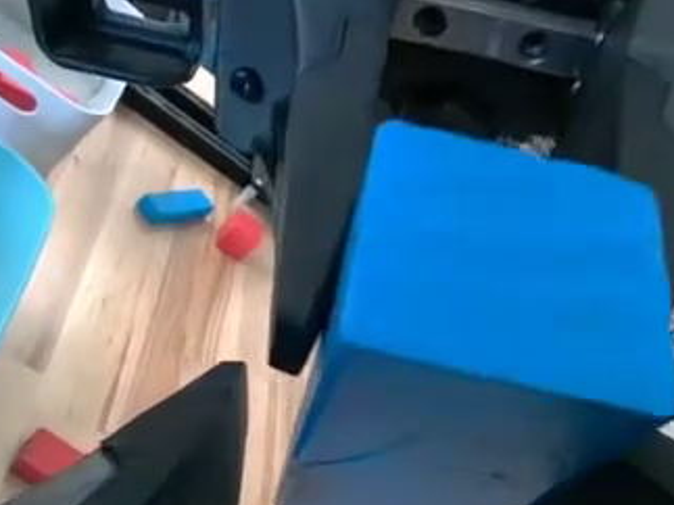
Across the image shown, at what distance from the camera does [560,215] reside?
0.074 metres

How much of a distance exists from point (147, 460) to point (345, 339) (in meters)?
0.025

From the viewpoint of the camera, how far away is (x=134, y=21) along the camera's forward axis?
0.176 metres

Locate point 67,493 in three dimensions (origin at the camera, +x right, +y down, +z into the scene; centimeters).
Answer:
(-2.5, 2.3, 6.2)

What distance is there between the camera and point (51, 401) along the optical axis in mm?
389

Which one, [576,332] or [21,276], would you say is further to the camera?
[21,276]

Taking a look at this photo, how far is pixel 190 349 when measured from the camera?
50.3 centimetres

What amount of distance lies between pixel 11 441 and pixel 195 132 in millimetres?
390

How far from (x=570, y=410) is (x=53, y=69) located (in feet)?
2.002

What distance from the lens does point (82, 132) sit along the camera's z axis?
1.554ft

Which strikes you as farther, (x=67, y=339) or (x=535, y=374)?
(x=67, y=339)

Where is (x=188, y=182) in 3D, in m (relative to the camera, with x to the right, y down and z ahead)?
(-0.141, -0.066, 0.645)

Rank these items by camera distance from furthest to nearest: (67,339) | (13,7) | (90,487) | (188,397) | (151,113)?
(151,113), (13,7), (67,339), (188,397), (90,487)

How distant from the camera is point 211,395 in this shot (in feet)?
0.291

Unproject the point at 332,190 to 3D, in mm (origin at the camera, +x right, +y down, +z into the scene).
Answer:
(-1, -10, 110)

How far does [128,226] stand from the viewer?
541 mm

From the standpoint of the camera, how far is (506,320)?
0.068 m

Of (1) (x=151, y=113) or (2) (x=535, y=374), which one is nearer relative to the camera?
(2) (x=535, y=374)

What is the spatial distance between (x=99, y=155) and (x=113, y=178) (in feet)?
0.084

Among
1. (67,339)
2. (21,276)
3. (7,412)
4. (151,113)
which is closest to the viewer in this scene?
(21,276)

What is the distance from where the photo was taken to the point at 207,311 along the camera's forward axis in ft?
1.786

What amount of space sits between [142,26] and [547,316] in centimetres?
14.3

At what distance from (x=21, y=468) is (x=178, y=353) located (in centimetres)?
15.9
